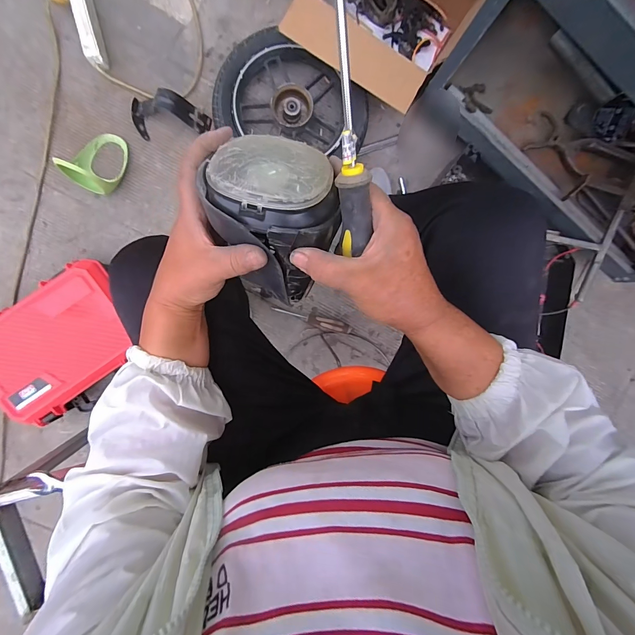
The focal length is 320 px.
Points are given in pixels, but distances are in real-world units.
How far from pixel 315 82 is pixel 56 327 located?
0.828 meters

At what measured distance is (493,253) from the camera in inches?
15.76

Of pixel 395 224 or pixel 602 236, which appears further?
pixel 602 236

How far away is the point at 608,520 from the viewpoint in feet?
0.673

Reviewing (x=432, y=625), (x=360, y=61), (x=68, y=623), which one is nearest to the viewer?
(x=432, y=625)

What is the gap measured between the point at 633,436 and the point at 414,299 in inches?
44.74

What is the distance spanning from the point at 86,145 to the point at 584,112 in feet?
3.954

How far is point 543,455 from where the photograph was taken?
248 mm

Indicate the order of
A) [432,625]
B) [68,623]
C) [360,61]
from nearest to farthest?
[432,625], [68,623], [360,61]

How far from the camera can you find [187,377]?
1.017ft

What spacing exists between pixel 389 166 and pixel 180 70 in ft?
1.876

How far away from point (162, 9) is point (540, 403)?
1120 millimetres

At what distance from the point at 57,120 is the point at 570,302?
134.8cm

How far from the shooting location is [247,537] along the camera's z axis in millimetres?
217

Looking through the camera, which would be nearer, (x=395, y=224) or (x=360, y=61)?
(x=395, y=224)

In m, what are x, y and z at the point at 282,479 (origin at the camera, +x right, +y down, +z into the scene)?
(-0.028, 0.129, 0.255)

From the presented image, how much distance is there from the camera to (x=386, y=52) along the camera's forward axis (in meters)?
0.747

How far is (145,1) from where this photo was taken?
0.778 metres

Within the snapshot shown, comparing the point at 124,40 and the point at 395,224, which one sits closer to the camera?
the point at 395,224

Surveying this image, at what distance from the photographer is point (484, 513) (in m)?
0.203

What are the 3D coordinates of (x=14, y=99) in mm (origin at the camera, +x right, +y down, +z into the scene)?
(-749, -537, 778)

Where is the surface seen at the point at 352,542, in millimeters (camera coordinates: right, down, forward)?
(23, 146, 209)

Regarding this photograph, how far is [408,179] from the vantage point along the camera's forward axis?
0.871m
